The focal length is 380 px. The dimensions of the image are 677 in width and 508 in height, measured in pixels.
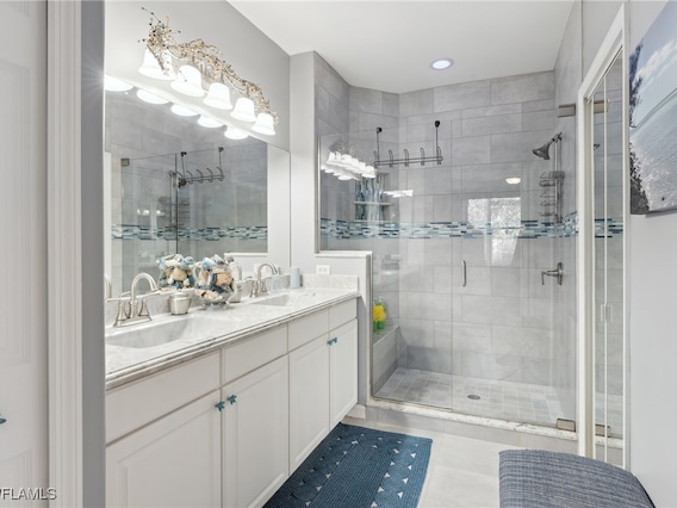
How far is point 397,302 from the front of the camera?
325 cm

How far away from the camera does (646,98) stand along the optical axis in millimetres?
1068

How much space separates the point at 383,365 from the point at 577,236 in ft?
5.57

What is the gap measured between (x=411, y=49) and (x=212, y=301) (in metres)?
2.27

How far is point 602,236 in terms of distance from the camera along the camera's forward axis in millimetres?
1785

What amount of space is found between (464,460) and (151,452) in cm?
177

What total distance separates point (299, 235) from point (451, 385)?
1.69m

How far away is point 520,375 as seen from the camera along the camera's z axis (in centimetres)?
300

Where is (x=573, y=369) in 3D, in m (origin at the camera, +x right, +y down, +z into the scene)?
(1.44, 0.70, 2.28)

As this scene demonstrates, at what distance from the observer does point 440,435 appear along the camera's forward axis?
98.3 inches

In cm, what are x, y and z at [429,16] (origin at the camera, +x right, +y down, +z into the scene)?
(58, -150, 239)

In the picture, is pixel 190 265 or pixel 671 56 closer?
pixel 671 56

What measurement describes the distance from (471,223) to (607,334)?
5.17 ft

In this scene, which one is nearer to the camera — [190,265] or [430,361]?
[190,265]

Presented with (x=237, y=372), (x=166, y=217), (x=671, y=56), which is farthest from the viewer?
(x=166, y=217)

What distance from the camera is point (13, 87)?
2.56 ft

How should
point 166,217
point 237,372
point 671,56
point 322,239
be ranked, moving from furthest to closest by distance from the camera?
point 322,239, point 166,217, point 237,372, point 671,56

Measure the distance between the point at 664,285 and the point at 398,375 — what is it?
243 centimetres

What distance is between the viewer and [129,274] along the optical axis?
174 cm

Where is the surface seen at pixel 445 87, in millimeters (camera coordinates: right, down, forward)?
(982, -1524, 3469)

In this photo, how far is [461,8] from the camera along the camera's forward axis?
231cm

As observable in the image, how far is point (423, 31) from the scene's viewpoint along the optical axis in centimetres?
257
